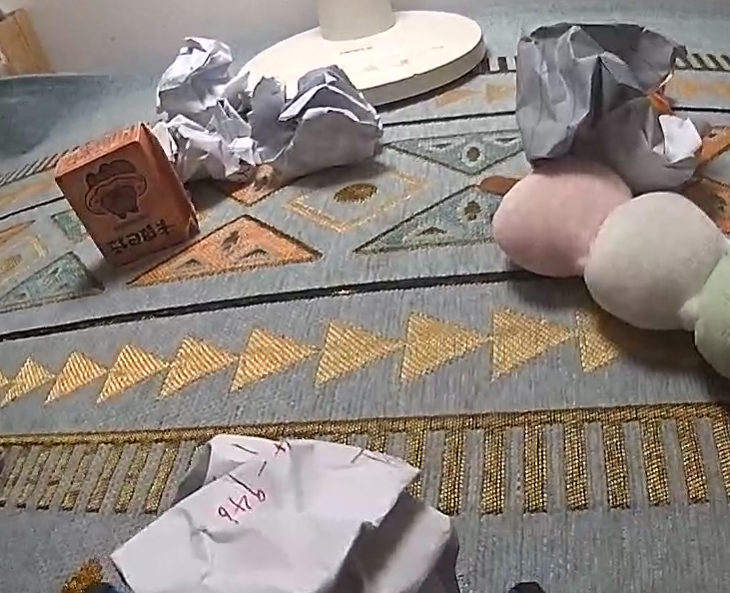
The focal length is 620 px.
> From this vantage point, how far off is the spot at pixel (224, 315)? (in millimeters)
around 217 mm
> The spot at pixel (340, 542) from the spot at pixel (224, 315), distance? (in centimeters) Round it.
around 14 cm
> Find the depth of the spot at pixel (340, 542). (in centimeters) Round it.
around 9 cm
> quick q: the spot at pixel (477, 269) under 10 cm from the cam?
no
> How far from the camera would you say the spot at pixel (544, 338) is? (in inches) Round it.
around 7 in
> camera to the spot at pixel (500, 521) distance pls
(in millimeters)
around 135 mm
